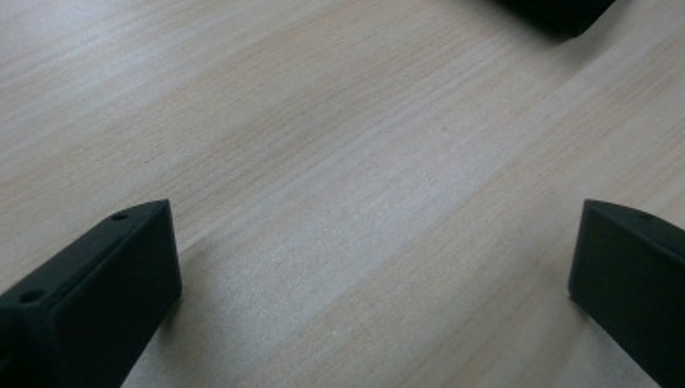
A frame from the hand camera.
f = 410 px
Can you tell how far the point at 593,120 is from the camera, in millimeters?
131
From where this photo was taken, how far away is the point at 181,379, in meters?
0.096
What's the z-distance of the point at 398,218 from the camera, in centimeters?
11.5
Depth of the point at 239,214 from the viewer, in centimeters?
11.4
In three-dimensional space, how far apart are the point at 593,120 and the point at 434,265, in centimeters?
7.5
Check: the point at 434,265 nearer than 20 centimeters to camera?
yes
